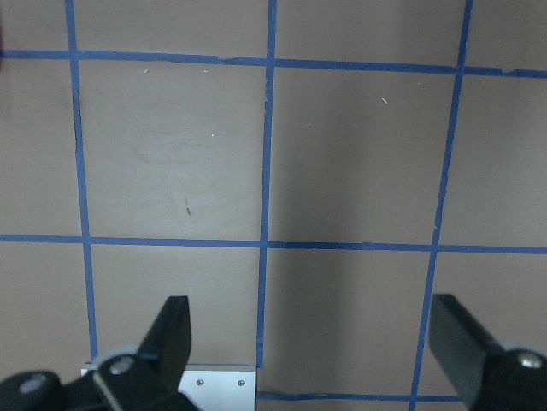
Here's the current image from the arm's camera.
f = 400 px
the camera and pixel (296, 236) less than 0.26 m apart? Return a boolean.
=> false
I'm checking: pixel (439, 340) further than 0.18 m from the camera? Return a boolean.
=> false
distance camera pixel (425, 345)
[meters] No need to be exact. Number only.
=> 0.58
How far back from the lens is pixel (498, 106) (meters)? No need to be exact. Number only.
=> 0.52
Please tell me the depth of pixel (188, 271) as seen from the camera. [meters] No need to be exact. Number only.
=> 0.55
